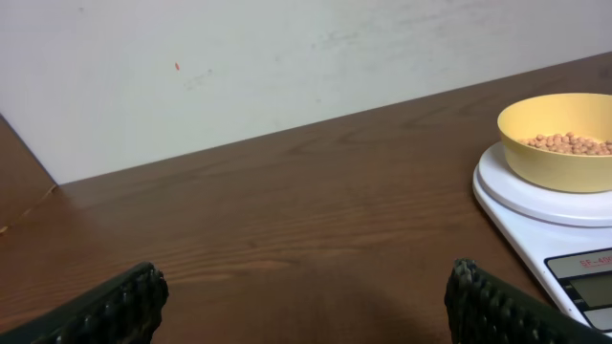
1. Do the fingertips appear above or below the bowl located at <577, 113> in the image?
The fingertips appear below the bowl located at <577, 113> in the image.
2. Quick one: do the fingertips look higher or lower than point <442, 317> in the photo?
In the photo, the fingertips appear higher than point <442, 317>.
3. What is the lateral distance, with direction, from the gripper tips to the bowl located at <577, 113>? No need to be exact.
11 in to the right or so.
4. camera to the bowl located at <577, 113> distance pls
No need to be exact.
About 12 in from the camera.
